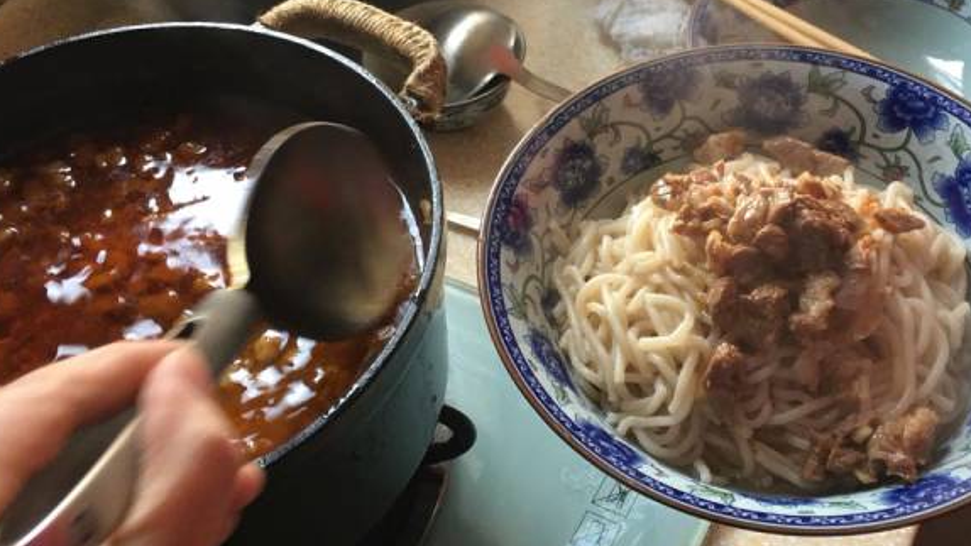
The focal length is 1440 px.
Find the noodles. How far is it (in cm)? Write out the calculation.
Location: (800, 343)
Edges: (560, 293), (960, 350)
Size in the image = sqrt((960 - 560)**2 + (350 - 293)**2) = 404 px
Physical size ~ 14.0 cm
Distance = focal length * physical size / size in the image = 1440 * 14.0 / 404 = 49.9 cm
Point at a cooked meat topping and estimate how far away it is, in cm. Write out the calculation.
Location: (797, 293)
Edges: (723, 134), (885, 475)
Size in the image = sqrt((885 - 723)**2 + (475 - 134)**2) = 378 px
Physical size ~ 13.1 cm
Distance = focal length * physical size / size in the image = 1440 * 13.1 / 378 = 49.9 cm
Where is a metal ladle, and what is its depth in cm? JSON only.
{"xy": [278, 278], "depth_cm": 43.1}
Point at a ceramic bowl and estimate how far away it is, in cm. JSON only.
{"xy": [880, 147], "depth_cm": 54.8}
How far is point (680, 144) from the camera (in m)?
0.568
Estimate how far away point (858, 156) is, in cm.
55.6
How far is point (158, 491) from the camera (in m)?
0.345
